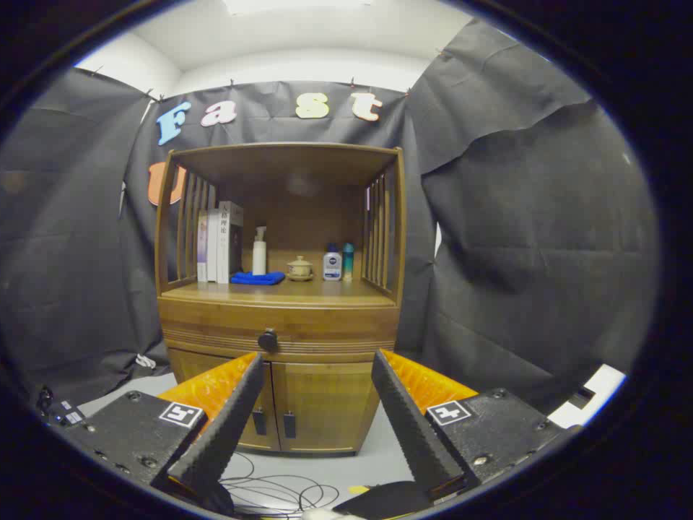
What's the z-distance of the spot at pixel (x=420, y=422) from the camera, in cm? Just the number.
6.4
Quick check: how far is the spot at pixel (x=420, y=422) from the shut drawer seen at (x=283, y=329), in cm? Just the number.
41.5
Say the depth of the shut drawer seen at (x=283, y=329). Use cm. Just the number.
43.7
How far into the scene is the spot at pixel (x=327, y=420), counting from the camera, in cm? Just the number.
48.1
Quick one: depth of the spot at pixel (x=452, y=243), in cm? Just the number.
97.6
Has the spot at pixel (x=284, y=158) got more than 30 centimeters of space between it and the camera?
yep
